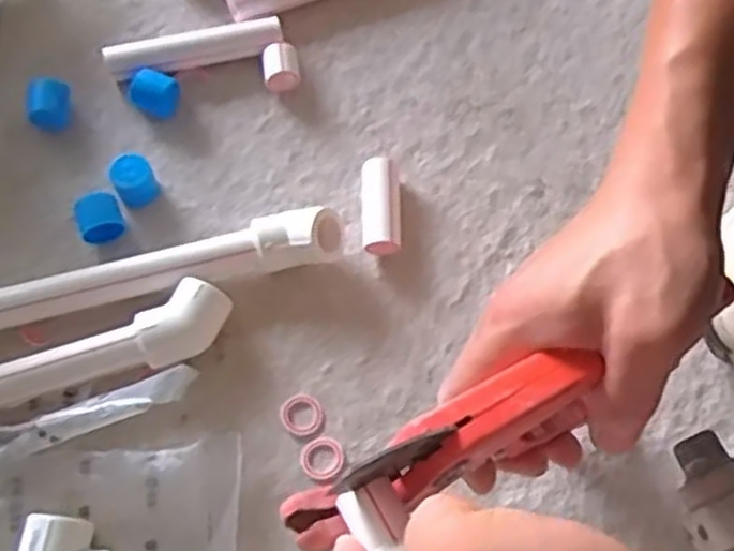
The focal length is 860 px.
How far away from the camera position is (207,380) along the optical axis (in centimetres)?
44.5

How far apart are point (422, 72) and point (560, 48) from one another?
0.300ft

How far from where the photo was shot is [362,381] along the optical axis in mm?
449

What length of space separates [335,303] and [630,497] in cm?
18.1

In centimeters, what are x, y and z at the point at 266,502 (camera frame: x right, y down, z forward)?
(-4.9, 11.0, 42.2)

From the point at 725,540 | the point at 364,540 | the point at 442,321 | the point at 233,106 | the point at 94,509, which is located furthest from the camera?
the point at 233,106

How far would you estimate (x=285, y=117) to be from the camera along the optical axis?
51.2cm

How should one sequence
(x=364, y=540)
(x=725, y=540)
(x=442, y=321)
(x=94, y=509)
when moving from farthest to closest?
(x=442, y=321)
(x=94, y=509)
(x=725, y=540)
(x=364, y=540)

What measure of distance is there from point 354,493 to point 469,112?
289mm

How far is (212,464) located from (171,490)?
0.075ft

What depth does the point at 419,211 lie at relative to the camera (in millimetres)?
489

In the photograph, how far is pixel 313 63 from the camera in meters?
0.526

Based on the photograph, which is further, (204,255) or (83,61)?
(83,61)

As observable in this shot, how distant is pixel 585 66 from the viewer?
1.755 ft

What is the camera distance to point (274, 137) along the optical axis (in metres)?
0.505

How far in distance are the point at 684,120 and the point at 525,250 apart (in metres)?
0.160

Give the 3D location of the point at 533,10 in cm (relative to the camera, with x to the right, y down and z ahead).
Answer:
(10.8, -17.3, 55.4)

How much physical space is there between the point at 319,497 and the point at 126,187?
0.239 metres

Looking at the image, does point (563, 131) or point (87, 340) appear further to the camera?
point (563, 131)

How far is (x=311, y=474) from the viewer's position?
0.429 meters

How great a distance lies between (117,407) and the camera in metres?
0.398

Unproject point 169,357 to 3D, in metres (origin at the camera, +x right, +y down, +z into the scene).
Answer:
(-0.097, 0.040, 0.431)

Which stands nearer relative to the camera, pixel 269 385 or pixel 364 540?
pixel 364 540
